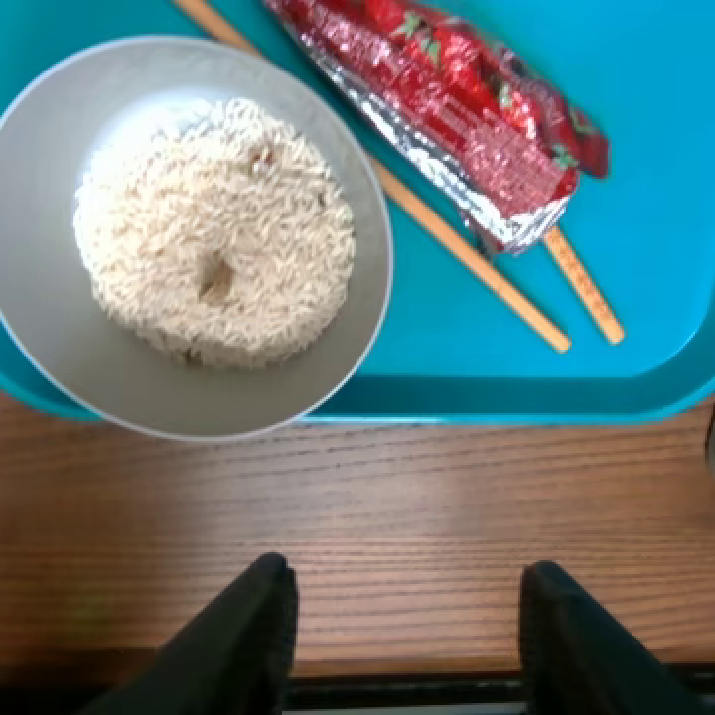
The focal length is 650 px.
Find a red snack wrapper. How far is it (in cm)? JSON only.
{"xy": [477, 120], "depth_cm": 20.2}
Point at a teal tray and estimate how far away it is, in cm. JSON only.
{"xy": [694, 72], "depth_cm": 22.6}
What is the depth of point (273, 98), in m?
0.203
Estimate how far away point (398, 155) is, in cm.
22.7
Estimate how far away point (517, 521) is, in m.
0.295
